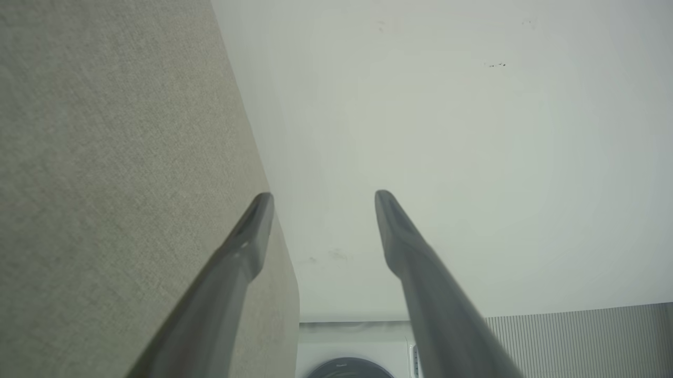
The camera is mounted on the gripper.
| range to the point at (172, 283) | 8.0 inches |
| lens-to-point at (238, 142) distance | 13.9 inches |
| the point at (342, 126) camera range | 25.3 inches |
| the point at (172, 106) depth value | 8.5 inches |
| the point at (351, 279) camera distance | 41.3 inches |
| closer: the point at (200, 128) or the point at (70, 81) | the point at (70, 81) |
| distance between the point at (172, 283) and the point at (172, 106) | 5.8 inches |
